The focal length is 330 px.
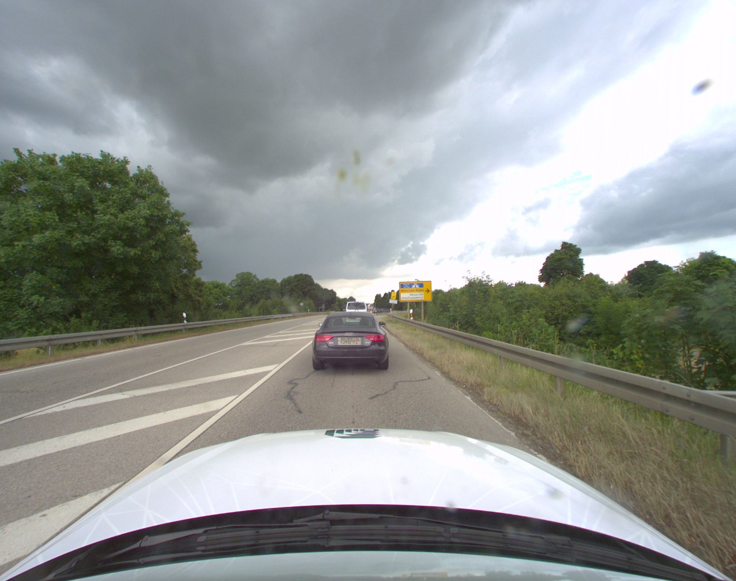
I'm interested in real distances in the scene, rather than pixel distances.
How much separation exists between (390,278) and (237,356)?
1646 cm

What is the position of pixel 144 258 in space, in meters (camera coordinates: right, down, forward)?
(-10.84, -1.51, 15.35)

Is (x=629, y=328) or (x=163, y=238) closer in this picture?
(x=629, y=328)

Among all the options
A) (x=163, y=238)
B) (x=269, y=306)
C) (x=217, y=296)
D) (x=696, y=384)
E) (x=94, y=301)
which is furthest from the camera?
(x=217, y=296)

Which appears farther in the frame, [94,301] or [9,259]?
[94,301]

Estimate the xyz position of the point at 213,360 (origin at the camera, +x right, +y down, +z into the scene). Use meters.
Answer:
(-4.43, 1.97, 9.11)

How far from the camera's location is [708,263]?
2913 centimetres

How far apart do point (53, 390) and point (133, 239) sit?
1194cm

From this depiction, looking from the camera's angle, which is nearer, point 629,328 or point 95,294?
point 629,328

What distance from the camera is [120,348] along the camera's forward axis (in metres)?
11.9

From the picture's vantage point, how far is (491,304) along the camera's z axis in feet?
48.6

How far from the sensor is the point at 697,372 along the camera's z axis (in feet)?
18.1

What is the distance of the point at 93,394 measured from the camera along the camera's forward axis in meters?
5.59

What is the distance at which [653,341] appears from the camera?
220 inches

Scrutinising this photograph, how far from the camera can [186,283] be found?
24780 mm

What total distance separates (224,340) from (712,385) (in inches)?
607

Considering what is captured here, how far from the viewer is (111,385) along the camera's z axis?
6206 mm

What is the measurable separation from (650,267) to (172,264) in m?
75.8

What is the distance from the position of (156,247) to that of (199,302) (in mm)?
8712

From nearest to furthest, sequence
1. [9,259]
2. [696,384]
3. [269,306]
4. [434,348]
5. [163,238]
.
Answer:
[696,384] < [434,348] < [9,259] < [163,238] < [269,306]

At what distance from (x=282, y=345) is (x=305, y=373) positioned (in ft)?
19.9

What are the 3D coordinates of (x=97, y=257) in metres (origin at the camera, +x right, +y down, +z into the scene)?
(-12.07, -1.46, 14.03)

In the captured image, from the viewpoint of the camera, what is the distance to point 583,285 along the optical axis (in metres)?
25.4
